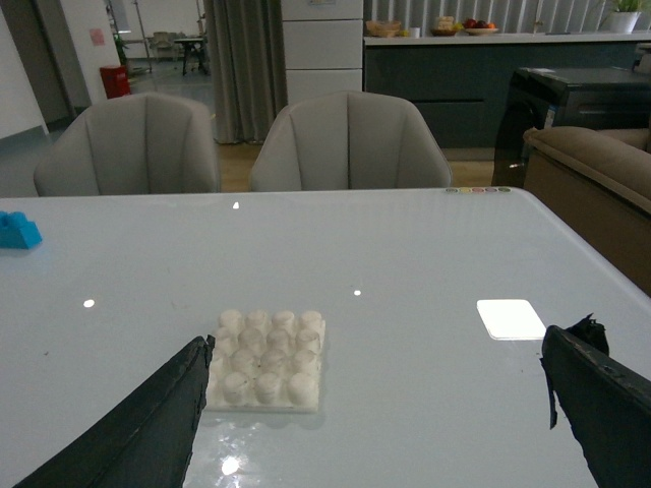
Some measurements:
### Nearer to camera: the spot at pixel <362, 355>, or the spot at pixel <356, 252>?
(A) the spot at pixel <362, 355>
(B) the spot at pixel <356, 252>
(A) the spot at pixel <362, 355>

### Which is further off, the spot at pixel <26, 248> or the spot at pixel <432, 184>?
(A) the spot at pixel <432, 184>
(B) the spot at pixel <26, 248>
(A) the spot at pixel <432, 184>

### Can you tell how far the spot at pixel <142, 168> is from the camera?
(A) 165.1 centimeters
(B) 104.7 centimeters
(B) 104.7 centimeters

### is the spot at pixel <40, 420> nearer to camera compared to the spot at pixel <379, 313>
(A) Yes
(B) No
(A) Yes

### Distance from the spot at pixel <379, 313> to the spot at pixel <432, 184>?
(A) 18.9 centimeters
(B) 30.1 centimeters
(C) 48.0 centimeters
(C) 48.0 centimeters

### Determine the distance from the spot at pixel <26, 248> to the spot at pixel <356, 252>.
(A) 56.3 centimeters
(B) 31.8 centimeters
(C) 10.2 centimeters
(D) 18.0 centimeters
(A) 56.3 centimeters

